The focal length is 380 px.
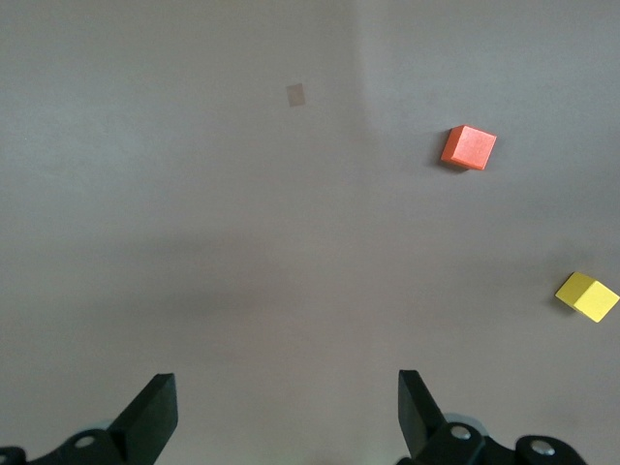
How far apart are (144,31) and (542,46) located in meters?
0.564

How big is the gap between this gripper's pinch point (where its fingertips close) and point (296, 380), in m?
0.503

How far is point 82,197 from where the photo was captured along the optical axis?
22.68 inches

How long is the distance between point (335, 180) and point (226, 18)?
274mm

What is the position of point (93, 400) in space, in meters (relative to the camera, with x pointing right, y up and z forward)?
(-0.382, -0.285, 0.646)

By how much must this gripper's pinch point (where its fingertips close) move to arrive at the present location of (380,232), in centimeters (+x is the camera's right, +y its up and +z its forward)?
(11.4, 6.8, 41.8)

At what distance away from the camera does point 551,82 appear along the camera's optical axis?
0.535 m

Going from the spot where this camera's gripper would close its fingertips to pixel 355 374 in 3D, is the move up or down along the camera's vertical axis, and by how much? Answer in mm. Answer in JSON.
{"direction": "down", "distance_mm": 169}

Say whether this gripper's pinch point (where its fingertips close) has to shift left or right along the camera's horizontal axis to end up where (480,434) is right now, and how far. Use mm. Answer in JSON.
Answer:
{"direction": "right", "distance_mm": 56}

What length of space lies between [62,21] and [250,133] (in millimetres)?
303

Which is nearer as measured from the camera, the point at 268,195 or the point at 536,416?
the point at 268,195

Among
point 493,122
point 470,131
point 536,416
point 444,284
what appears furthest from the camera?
point 536,416

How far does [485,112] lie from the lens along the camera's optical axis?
0.545 metres

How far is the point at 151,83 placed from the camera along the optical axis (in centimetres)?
54.2

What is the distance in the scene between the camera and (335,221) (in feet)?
1.901

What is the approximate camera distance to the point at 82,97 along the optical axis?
1.792 feet

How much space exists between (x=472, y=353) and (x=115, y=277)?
597 mm

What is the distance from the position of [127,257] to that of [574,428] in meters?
0.811

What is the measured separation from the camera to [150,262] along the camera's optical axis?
596mm

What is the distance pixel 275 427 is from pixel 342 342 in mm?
199

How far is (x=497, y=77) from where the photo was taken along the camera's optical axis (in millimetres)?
535

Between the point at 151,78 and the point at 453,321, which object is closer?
the point at 151,78

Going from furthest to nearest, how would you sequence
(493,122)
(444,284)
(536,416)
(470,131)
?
1. (536,416)
2. (444,284)
3. (493,122)
4. (470,131)

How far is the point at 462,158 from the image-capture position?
1.699 feet

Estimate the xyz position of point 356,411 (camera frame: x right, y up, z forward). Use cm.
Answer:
(7.4, -30.1, 64.4)

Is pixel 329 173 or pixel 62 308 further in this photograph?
pixel 62 308

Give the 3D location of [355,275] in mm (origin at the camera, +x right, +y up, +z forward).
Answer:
(66, -61, 596)
